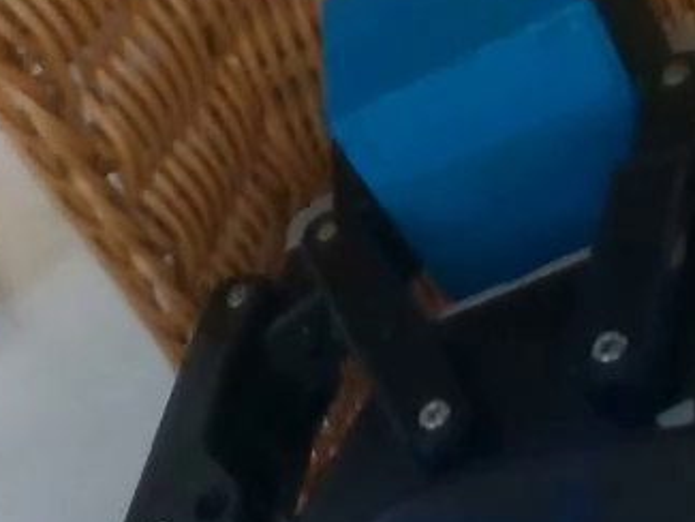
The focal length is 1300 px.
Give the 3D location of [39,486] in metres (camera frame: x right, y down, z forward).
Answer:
(-0.102, 0.075, 0.432)

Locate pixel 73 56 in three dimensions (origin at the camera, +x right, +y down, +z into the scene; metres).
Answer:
(-0.056, -0.042, 0.267)

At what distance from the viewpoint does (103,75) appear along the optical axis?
27.3cm

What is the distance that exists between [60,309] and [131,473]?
7.3 centimetres

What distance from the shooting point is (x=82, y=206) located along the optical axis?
27.5cm

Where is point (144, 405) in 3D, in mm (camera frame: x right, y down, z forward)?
(-63, 45, 404)

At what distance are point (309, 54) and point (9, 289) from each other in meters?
0.13

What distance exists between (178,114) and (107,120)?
2.2 centimetres

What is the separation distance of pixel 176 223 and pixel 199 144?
0.065ft

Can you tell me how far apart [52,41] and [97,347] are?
0.15 meters

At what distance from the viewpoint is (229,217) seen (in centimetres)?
30.6

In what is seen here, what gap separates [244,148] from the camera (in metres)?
0.31

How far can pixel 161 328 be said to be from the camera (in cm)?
29.5

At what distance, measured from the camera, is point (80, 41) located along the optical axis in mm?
269

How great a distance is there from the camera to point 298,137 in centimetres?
31.7

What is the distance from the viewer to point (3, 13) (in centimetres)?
25.5

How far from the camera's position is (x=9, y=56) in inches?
10.16
